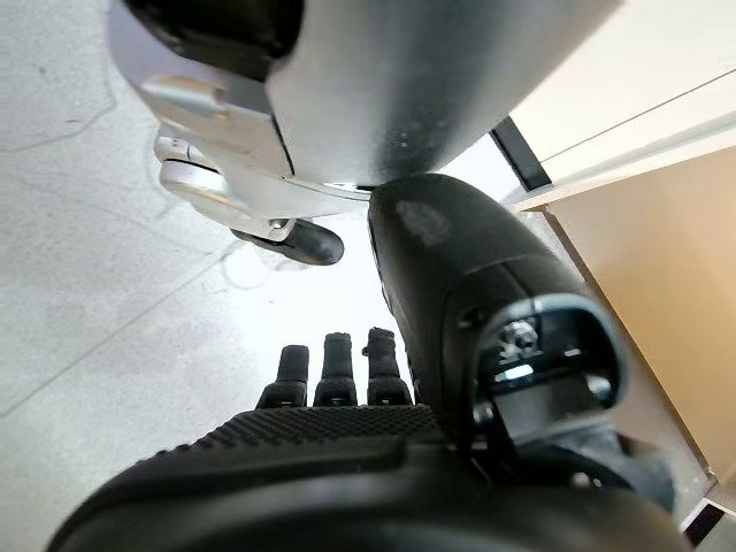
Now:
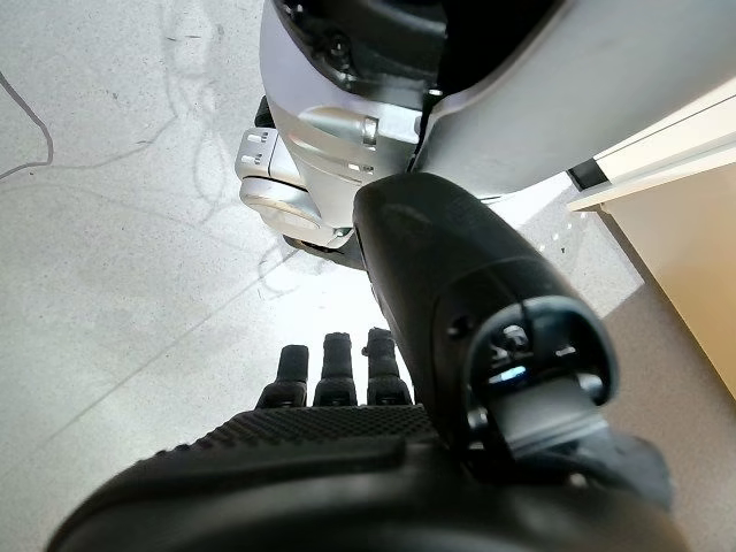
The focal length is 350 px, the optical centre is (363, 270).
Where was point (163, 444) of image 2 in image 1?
[98, 446]
